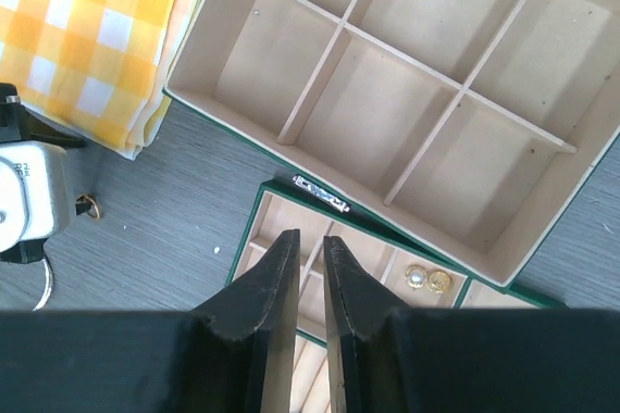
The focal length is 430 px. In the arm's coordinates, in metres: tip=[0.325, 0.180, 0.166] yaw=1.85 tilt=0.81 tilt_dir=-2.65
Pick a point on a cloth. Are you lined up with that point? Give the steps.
Cloth: at (84, 35)
Where the gripper would land if lowered vertically: (349, 213)
Error right in the image: about -0.208 m
Error up in the image: about 0.122 m
Image right, in the arm's axes = (cos(yaw), sin(yaw)) = (cos(1.85), sin(1.85)) = (-0.276, 0.961)
Image up, in the arm's axes = (-sin(yaw), cos(yaw)) = (-0.961, -0.276)
Move = error right * image right + error up * image up = -0.208 * (-0.276, 0.961) + 0.122 * (-0.961, -0.276) = (-0.060, -0.234) m
New position = tip + move = (0.325, 0.180) + (-0.060, -0.234) = (0.265, -0.054) m
Distance to move = sqrt((-0.060)^2 + (-0.234)^2) = 0.242 m
Lined up (within 0.02 m)? 0.242 >= 0.02, so no
